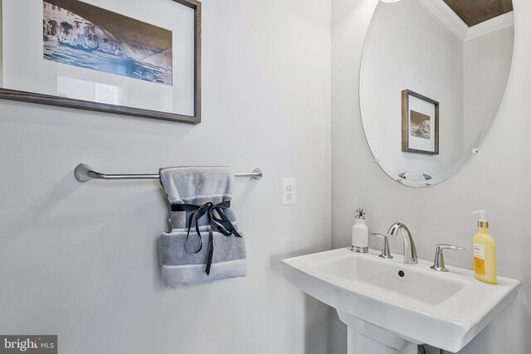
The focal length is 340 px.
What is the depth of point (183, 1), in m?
1.152
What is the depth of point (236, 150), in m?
1.300
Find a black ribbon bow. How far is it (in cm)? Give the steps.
Location: (212, 222)
Edge pixels: (200, 206), (209, 273)
Span in pixels = √((209 − 200)² + (273 − 206)²) = 68 px
True span ≈ 22.7 cm
Depth = focal length × true span / span in pixels = 340 × 22.7 / 68 = 113.5 cm
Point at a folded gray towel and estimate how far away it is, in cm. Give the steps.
Location: (179, 220)
Edge pixels: (195, 167), (202, 282)
Span in pixels = √((202 − 195)² + (282 − 167)²) = 115 px
True span ≈ 37.0 cm
Depth = focal length × true span / span in pixels = 340 × 37.0 / 115 = 109.4 cm
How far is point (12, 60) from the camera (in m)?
0.900
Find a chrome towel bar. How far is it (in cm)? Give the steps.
Location: (90, 175)
Edge pixels: (74, 175), (263, 175)
Span in pixels = 263 − 74 = 189 px
True span ≈ 54.8 cm
Depth = focal length × true span / span in pixels = 340 × 54.8 / 189 = 98.6 cm
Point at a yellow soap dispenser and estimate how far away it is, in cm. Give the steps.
Location: (484, 251)
Edge pixels: (481, 210), (487, 283)
Span in pixels = √((487 − 481)² + (283 − 210)²) = 73 px
True span ≈ 22.4 cm
Depth = focal length × true span / span in pixels = 340 × 22.4 / 73 = 104.3 cm
